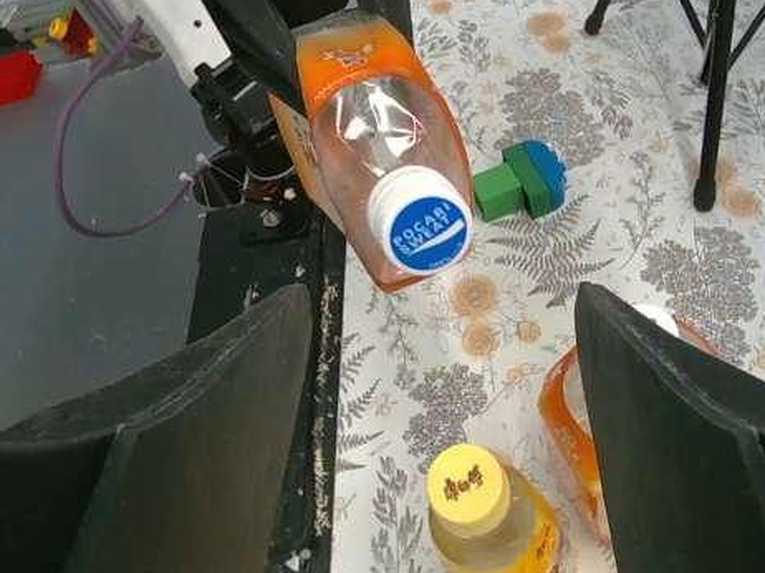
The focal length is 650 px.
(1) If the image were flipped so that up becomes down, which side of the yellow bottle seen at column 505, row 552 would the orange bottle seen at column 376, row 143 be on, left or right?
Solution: Left
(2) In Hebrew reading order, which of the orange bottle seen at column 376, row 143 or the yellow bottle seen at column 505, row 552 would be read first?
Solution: The yellow bottle
